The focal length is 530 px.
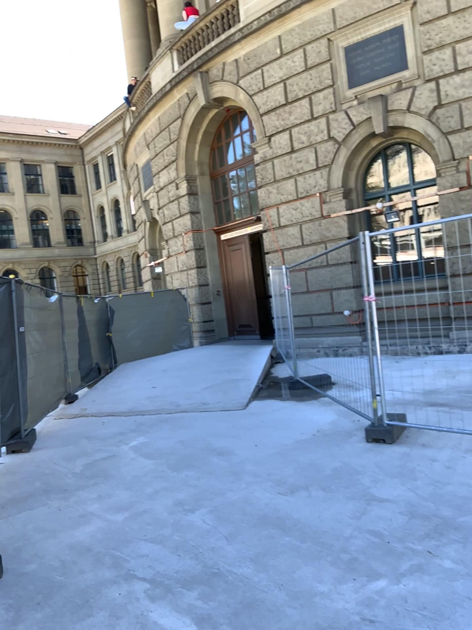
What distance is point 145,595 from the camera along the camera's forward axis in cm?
264

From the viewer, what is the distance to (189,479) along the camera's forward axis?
432 centimetres

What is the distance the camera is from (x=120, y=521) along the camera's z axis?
3600 mm

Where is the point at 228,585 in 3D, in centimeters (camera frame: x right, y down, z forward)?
(-4, 137, 265)

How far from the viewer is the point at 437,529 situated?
305 centimetres

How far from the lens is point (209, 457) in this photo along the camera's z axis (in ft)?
15.9

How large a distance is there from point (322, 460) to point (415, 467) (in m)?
0.77

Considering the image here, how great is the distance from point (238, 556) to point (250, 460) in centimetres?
172

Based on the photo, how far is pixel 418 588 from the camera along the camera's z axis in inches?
97.4

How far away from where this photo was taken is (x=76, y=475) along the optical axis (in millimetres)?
4699

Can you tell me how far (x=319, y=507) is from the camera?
3.52m

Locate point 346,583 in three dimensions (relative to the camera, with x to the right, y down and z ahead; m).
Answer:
(0.53, 1.32, 2.57)

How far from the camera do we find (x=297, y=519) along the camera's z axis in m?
3.36

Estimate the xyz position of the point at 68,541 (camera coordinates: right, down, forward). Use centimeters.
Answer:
(-107, 146, 336)
